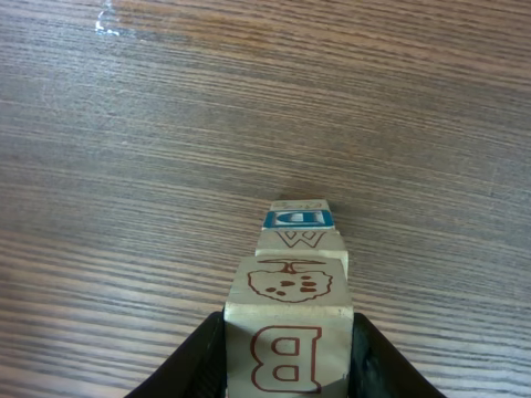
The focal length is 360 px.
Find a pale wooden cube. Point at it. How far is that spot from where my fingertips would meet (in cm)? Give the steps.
Where the fingertips would meet: pixel (288, 329), depth ≈ 9.5 cm
Pale wooden cube: pixel (288, 314), depth ≈ 8.5 cm
Ahead = object depth − fingertip depth = 8.5 − 9.5 = -1.0 cm
Right of the fingertips ≈ 0.0 cm
Down from the fingertips ≈ -0.7 cm
Straight-line distance = √(ahead² + right² + down²) = √((-1.0)² + 0.0² + (-0.7)²) = 1.2 cm
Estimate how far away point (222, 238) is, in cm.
21.0
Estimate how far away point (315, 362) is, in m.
0.087
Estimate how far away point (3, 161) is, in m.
0.204
